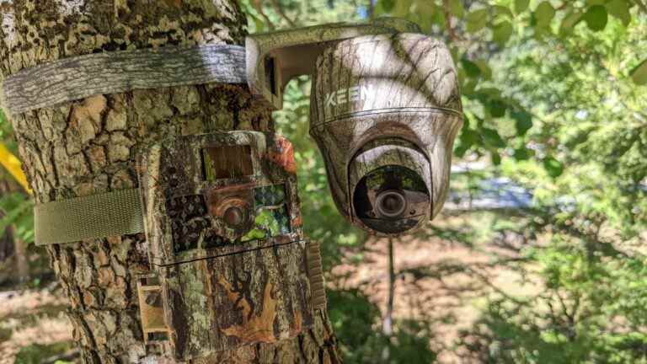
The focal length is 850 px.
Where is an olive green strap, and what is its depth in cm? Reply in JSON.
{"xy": [88, 217], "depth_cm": 52.3}
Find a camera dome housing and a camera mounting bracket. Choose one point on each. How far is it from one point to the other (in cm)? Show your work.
Camera dome housing: at (386, 127), depth ≈ 51.5 cm
Camera mounting bracket: at (302, 53), depth ≈ 56.5 cm
Gap in the image plane ≈ 7.4 cm
Depth gap = 56.5 - 51.5 = 5.0 cm
Straight-line distance = √(gap in the image plane² + depth gap²) = √(7.4² + 5.0²) = 8.9 cm
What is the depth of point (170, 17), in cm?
53.5
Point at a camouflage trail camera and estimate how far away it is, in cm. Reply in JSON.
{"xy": [225, 244], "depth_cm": 48.9}
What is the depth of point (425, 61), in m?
0.524
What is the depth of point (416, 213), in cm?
51.0
